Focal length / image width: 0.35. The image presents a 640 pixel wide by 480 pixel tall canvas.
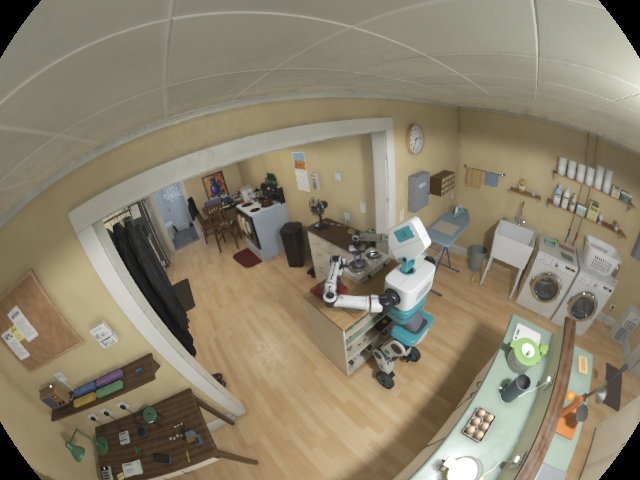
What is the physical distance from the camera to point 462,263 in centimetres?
297.7

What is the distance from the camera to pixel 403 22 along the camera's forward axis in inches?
9.18

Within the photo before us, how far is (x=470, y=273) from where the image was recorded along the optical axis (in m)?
2.754

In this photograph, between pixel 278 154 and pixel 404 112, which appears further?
pixel 278 154

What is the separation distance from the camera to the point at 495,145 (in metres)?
2.055

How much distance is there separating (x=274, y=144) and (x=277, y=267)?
2.807 metres

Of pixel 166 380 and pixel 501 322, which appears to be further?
pixel 501 322

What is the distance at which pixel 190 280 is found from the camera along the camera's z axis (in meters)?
3.594

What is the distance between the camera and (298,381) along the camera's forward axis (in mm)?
1883

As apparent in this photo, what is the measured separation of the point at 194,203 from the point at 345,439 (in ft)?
16.570

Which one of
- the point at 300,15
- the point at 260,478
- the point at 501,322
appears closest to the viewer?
the point at 300,15

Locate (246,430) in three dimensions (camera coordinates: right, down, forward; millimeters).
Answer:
(-673, 1745, 1422)

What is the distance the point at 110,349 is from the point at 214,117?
1379mm

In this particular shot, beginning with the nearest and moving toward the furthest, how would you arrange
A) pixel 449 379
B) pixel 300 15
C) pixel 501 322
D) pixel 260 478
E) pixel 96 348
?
pixel 300 15 < pixel 96 348 < pixel 260 478 < pixel 449 379 < pixel 501 322

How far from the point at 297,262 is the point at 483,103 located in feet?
10.713

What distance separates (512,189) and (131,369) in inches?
156.79

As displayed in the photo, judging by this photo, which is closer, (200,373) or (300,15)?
(300,15)

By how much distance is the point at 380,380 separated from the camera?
1.716 metres

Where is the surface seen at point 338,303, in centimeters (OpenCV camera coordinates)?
(10.3, 35.4, 119.8)

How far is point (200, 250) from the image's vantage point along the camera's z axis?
4.560 meters

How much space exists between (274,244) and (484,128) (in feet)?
12.338

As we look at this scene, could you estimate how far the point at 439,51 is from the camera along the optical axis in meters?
0.358

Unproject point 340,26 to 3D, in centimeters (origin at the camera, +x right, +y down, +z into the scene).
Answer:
(3.7, -38.0, 26.3)
